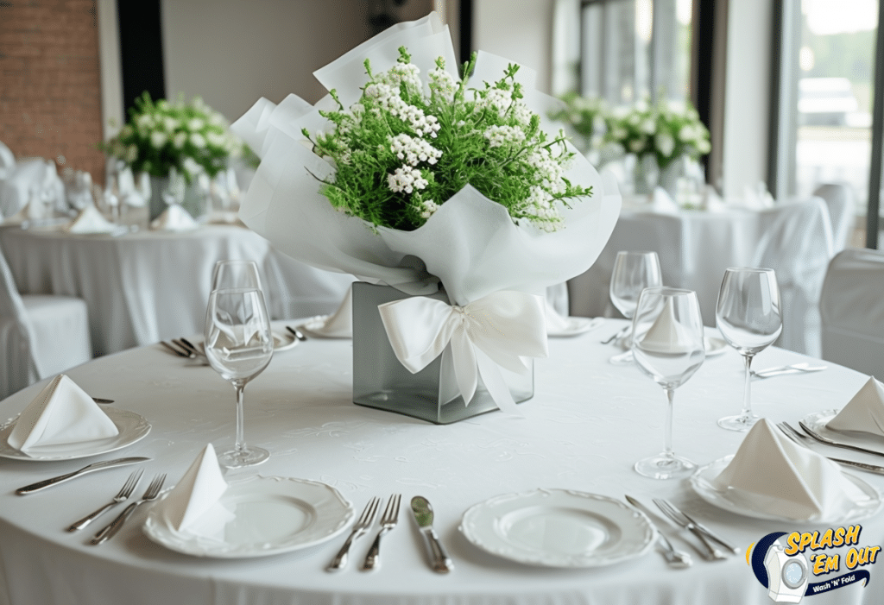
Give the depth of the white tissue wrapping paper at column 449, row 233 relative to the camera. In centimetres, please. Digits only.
145.9

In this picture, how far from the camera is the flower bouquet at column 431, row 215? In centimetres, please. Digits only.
148.6

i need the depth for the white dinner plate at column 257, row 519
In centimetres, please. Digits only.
127.1

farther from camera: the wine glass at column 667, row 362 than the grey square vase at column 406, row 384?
no

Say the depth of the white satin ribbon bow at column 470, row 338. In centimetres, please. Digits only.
154.8

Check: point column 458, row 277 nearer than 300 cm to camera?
yes

